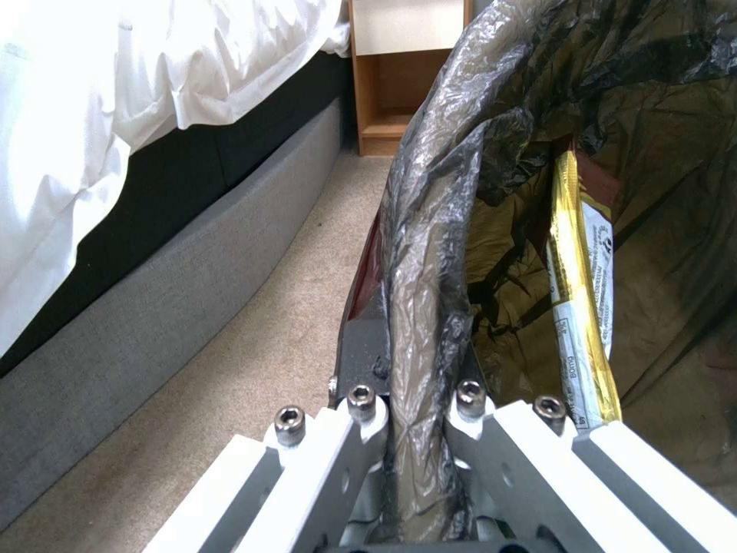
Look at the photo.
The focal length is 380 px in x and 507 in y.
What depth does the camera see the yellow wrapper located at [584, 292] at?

Judging by eye, the yellow wrapper located at [584, 292] is 0.141 m from the camera.

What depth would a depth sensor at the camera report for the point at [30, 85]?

From the viewpoint of this photo, the point at [30, 85] is 0.363 m away.

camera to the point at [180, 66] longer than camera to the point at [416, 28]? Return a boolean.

false

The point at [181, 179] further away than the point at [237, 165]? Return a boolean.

false

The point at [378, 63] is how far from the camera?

Looking through the camera, the point at [378, 63] is about 1.471 m away.

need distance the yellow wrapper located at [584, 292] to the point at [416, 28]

From the yellow wrapper located at [584, 292] to the point at [416, 28] it is 1.185 m.

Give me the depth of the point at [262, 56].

The depth of the point at [262, 56] is 0.745 m.

